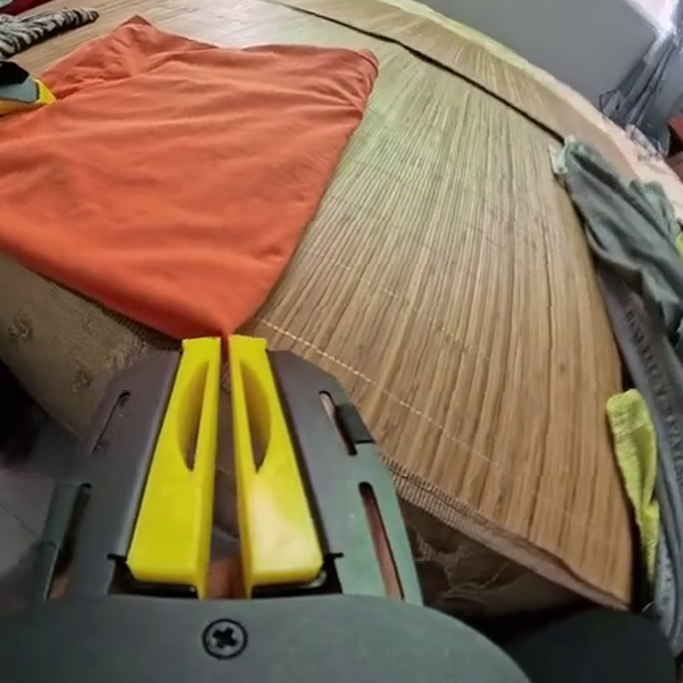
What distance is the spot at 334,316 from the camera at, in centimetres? I'd estimate 20.2 centimetres.
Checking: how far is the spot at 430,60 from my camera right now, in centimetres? Estimated at 57.9 centimetres.
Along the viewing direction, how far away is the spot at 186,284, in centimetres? Close to 16.2 centimetres.
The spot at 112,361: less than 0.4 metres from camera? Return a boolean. true
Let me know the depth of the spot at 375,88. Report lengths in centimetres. Estimated at 41.1 centimetres.
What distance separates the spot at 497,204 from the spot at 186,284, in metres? About 0.319 metres.
